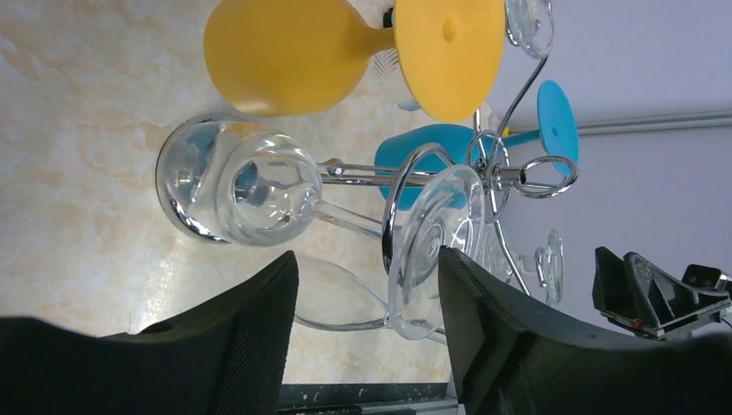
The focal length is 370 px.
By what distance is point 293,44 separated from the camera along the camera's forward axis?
195 mm

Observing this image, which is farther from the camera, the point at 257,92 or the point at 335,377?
the point at 335,377

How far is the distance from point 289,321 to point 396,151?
270 millimetres

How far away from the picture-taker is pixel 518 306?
87 mm

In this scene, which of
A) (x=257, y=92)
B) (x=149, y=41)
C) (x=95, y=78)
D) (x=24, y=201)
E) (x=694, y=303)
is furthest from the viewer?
(x=694, y=303)

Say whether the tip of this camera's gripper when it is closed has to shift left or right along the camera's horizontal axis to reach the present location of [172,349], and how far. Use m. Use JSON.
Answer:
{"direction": "left", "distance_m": 0.028}

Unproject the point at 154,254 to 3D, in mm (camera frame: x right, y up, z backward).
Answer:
(-224, -48, -380)

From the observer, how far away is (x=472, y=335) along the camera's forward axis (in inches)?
3.80

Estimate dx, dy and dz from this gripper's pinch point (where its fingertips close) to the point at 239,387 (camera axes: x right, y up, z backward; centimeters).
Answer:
(-2.8, -1.8, 7.2)

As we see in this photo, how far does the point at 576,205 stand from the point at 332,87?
2.911 feet

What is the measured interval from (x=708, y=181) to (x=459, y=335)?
95.3 cm

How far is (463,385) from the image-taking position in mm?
106

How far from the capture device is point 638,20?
0.639 m

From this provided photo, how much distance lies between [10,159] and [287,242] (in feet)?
0.944

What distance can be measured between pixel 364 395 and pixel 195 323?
656mm

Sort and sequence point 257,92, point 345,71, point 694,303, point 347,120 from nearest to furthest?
point 345,71 < point 257,92 < point 694,303 < point 347,120

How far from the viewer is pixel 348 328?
60.8 cm

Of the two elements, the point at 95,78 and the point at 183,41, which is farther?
the point at 183,41

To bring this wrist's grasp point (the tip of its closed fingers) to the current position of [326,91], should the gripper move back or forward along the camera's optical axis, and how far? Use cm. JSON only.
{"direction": "forward", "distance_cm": 5.8}

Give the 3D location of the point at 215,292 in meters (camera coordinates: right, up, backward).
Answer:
(-0.183, -0.099, -0.432)

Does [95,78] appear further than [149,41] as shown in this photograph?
No

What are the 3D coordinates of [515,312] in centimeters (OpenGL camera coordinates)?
(3.2, -2.3, -8.2)

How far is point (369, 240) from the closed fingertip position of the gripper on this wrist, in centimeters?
49.2

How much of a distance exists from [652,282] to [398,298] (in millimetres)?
408

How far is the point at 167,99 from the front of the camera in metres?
0.382

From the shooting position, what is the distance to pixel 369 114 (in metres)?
0.621

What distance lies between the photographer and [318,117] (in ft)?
1.765
